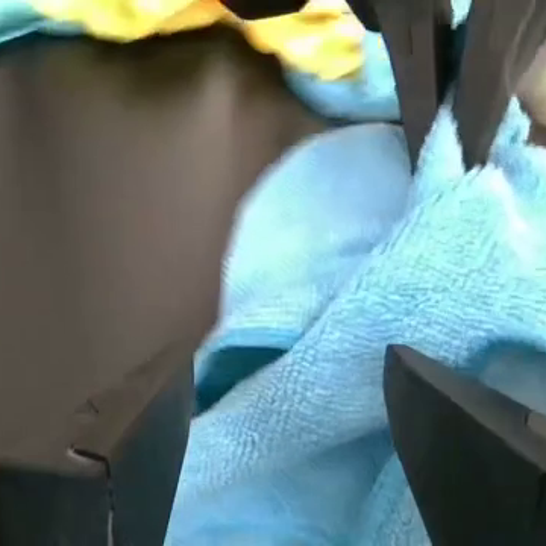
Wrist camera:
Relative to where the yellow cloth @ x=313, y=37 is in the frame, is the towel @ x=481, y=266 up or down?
down

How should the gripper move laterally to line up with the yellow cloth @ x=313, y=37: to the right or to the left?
right

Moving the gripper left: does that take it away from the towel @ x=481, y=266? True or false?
true

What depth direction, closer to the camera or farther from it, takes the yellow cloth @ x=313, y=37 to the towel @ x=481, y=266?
closer

